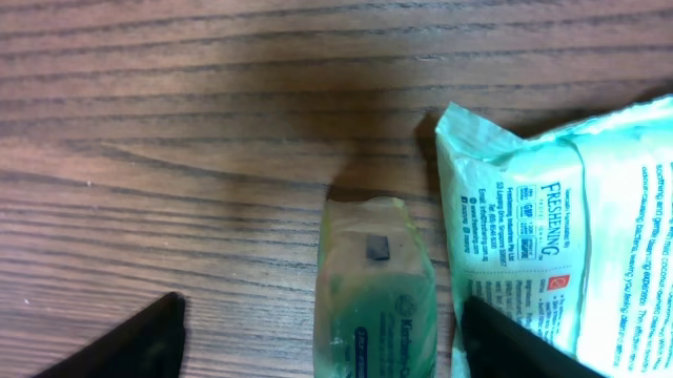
- need to line the fingers up with the soft green-and-blue tissue pack at pixel (557, 197), which way, left or right?
[A] left
[B] right
- B
- Work out how far left or right the mint-green packet at pixel (374, 327) is from the claw.
- right 0.8 cm
- Up-down offset from the TCP line to the soft green-and-blue tissue pack at pixel (557, 197), per the wrist camera?
[A] down 3.6 cm
[B] up 3.6 cm
- B
